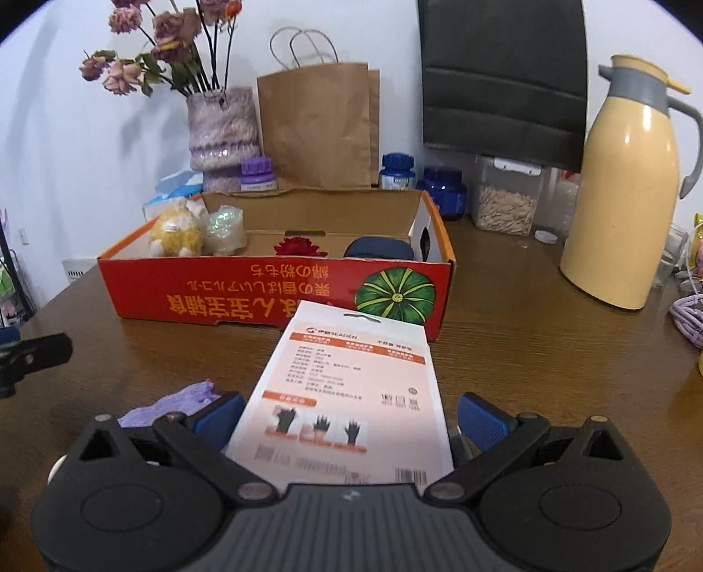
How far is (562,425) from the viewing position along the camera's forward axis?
0.595 feet

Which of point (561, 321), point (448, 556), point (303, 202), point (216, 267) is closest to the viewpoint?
point (448, 556)

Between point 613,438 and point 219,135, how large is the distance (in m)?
0.588

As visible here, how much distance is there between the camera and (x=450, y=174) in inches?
18.93

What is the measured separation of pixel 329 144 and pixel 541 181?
0.341 meters

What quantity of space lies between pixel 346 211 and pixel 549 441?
39.2 cm

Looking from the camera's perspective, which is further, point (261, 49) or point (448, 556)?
point (261, 49)

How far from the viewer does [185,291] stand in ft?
0.818

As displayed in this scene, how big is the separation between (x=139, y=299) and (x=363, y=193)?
295 mm

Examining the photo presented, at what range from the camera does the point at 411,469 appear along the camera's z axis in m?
0.119

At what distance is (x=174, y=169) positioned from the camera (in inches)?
24.42

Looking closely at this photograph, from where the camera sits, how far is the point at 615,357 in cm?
23.2

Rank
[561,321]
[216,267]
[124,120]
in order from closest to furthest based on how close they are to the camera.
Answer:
1. [216,267]
2. [561,321]
3. [124,120]

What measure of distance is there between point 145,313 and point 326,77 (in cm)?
43.2

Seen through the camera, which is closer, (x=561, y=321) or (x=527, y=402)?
(x=527, y=402)

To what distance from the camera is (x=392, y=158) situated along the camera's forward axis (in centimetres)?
48.7

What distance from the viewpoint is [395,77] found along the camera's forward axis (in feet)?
1.475

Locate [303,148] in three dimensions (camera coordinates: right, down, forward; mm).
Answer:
(-81, -280, 486)

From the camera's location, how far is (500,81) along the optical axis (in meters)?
0.336

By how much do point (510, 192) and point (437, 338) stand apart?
12.84 inches

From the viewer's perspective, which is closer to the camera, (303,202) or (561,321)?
(561,321)

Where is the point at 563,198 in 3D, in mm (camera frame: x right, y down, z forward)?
(399, -226, 496)

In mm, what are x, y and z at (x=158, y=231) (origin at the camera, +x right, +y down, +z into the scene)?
(-178, -79, 255)
